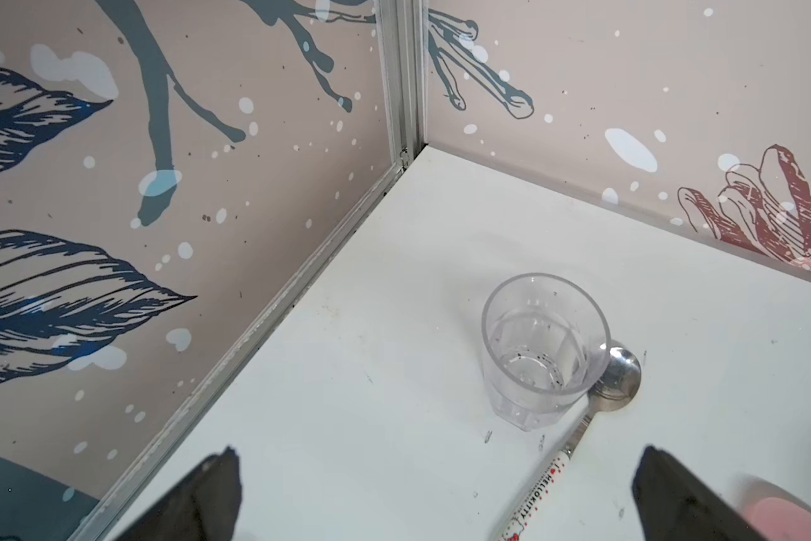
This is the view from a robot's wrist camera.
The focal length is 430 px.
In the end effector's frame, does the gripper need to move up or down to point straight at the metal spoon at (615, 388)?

down

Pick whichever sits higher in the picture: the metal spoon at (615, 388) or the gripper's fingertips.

the metal spoon at (615, 388)

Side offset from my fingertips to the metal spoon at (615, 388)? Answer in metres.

right: 0.136 metres

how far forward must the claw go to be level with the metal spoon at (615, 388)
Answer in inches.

6.9 inches

